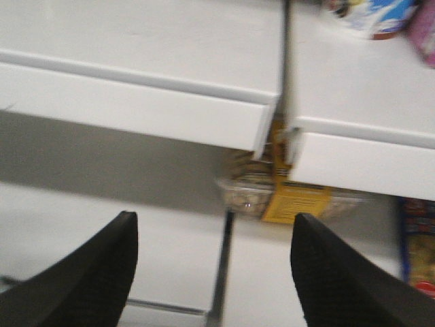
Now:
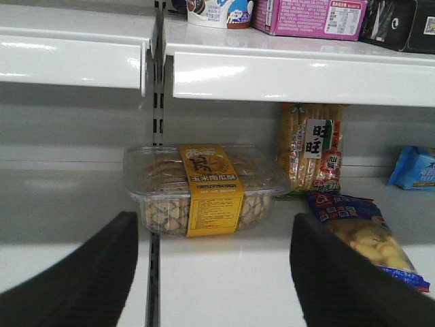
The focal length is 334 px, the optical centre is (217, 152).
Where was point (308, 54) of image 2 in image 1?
out of view
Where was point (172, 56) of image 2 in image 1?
[300, 129]
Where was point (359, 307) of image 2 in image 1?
on the gripper
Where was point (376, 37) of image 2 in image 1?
out of view
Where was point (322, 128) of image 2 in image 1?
out of view
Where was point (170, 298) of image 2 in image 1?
[238, 285]
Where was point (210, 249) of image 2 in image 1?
[282, 239]
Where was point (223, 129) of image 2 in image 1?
hidden
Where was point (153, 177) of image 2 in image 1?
[238, 159]
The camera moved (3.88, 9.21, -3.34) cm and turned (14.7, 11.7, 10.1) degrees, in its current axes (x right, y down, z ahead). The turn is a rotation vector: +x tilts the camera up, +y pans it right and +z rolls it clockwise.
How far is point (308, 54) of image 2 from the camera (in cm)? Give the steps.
Match in image 1: out of view, so can't triangulate
Estimated depth ≈ 22.7 cm
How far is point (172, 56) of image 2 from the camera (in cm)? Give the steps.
Match in image 1: (300, 129)
Lens distortion: small
Without the rotation = (300, 129) rotated by (-14.7, -11.7, -10.1) degrees = (233, 207)
Shift in y = 207 - 56 = 151 px
Pixels from centre = 207 - 152 = 55 px
Depth = (focal length · move down - pixels from centre · move ahead) / shift = (334 · 9.21 - 55 · (-3.34)) / 151 = (3076.14 - (-183.7)) / 151 = 3259.84 / 151 = 21.6 cm
